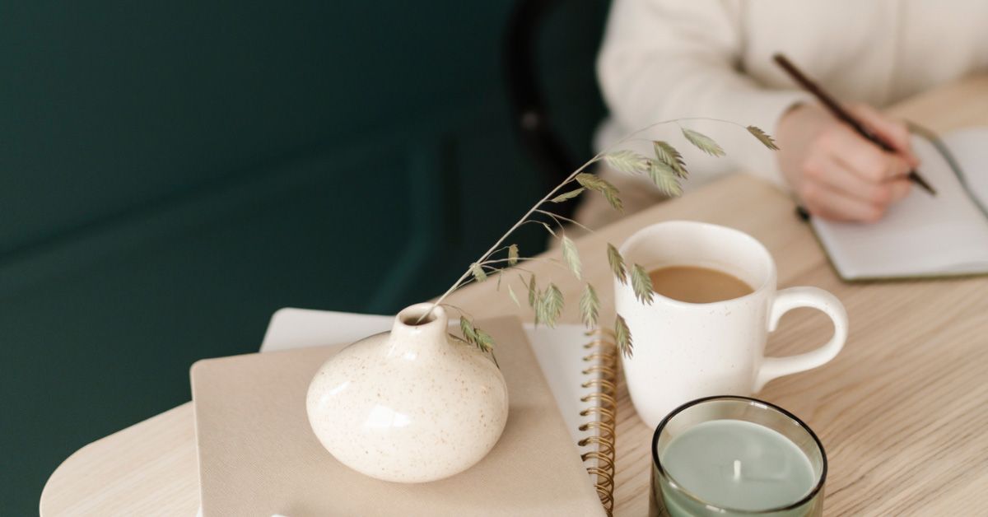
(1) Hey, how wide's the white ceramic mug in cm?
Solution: 9.8
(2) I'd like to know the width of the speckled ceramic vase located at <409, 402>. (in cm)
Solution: 10.4
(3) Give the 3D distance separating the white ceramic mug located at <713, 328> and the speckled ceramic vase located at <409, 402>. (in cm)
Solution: 17.4
